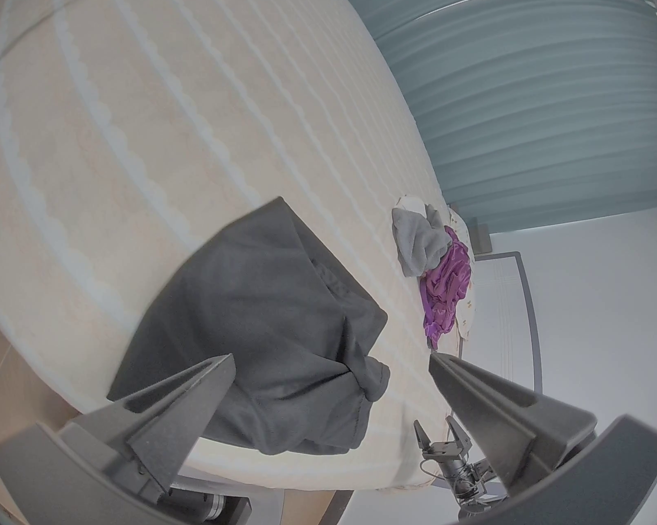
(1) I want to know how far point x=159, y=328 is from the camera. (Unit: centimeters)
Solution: 12.0 centimeters
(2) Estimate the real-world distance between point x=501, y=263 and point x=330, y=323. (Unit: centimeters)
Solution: 156.5 centimeters
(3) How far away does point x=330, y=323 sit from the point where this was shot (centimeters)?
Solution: 24.9 centimeters
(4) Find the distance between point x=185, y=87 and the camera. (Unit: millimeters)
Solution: 144 millimeters
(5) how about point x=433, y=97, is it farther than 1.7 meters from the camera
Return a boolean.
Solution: false
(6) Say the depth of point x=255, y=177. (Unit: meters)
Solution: 0.206 meters
